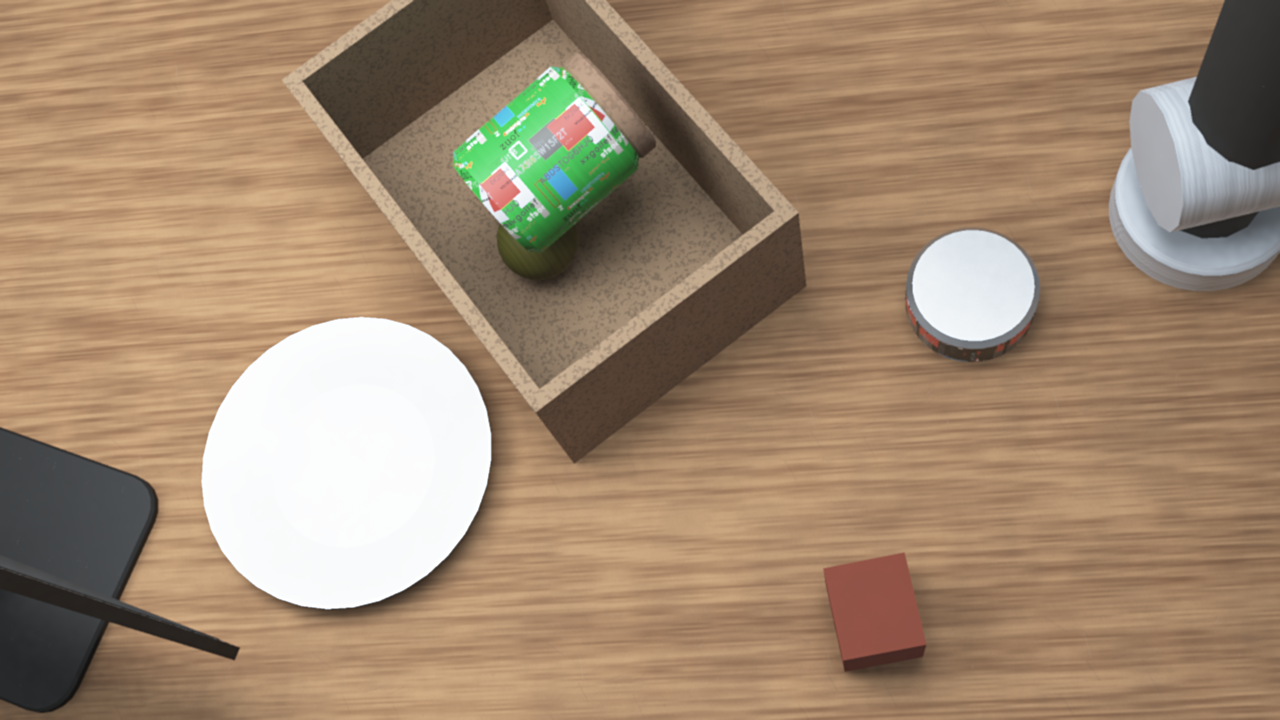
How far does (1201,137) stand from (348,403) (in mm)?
577

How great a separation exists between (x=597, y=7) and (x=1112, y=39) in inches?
14.45

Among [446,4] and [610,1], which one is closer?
[446,4]

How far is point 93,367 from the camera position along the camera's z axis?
3.415 ft

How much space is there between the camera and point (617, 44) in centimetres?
94.2

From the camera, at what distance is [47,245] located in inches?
42.56

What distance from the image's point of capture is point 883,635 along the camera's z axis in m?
0.840

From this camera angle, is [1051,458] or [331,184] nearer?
[1051,458]

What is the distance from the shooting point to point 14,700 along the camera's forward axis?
956 mm

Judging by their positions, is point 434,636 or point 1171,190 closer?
point 1171,190

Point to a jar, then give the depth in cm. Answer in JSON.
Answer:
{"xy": [554, 152], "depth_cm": 87.6}

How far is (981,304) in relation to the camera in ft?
3.015

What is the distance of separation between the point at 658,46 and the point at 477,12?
13.8 centimetres

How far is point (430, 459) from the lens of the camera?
0.974m

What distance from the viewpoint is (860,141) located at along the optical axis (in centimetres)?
100.8

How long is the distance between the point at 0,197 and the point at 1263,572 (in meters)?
0.940

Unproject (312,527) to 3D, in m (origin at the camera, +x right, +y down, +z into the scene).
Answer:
(-0.223, 0.114, 0.971)

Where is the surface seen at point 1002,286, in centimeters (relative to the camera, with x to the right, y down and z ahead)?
(23.4, -4.7, 92.1)

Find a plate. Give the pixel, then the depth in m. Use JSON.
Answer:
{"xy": [346, 463], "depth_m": 0.982}
